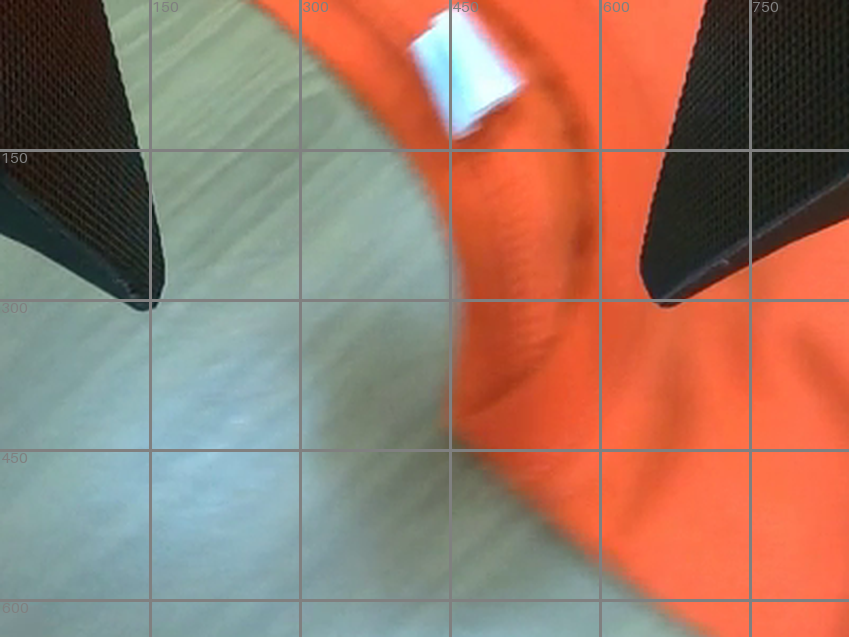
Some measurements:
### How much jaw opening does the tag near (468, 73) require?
2.0 centimeters

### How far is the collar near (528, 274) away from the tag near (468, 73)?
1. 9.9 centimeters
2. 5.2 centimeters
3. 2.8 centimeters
2

